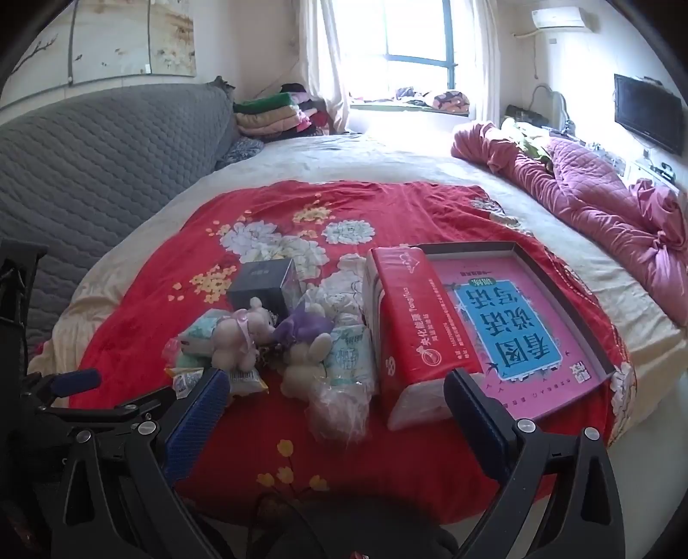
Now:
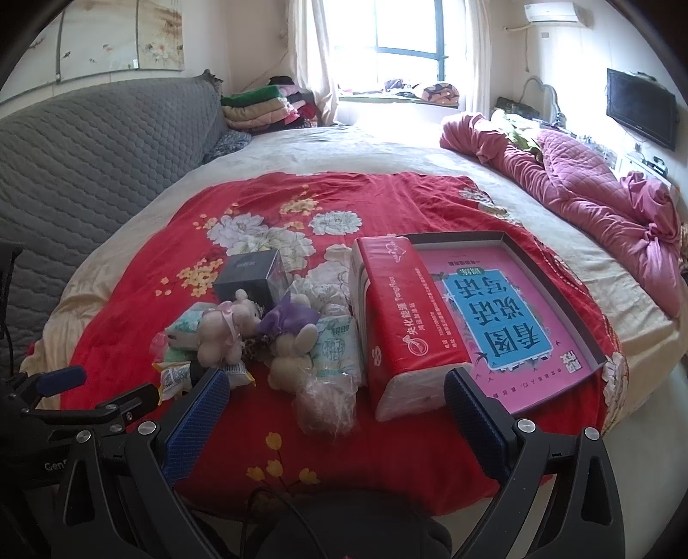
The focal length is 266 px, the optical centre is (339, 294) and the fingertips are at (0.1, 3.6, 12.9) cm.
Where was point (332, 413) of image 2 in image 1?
[345, 422]
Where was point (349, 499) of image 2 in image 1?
[359, 506]
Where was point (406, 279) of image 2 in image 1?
[420, 290]
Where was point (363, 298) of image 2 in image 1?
[377, 308]
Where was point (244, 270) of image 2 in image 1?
[258, 278]
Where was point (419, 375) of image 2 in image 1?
[432, 385]
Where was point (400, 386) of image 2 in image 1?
[413, 395]
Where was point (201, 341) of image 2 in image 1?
[215, 348]
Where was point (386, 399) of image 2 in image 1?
[399, 408]
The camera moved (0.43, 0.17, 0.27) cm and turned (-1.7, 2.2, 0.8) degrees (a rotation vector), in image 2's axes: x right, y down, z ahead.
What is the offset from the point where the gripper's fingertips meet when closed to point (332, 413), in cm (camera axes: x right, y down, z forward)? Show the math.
In image 1: (345, 422)
Lens distortion: small
With the camera's turn undone = (345, 422) rotated by (1.7, -2.2, -0.8) degrees = (336, 412)
Shift in x = 336 - 332 = 4 px, too small to triangulate
Depth ~ 19.3 cm
Right of the camera ~ -0.5 cm
Down from the camera ~ 9.3 cm
Offset = (right, down, depth) - fingertips = (-0.5, 9.3, 19.3) - (0.1, 3.6, 12.9) = (-0.6, 5.7, 6.4) cm
Would closing now pinch that exact spot? no
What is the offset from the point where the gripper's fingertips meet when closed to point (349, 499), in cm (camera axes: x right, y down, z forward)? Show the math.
In image 1: (359, 506)
Lens distortion: too large to triangulate
Depth ~ 17.7 cm
Right of the camera ~ 0.9 cm
Down from the camera ~ 17.5 cm
Offset = (right, down, depth) - fingertips = (0.9, 17.5, 17.7) - (0.1, 3.6, 12.9) = (0.8, 13.9, 4.8) cm
Would closing now pinch that exact spot? no
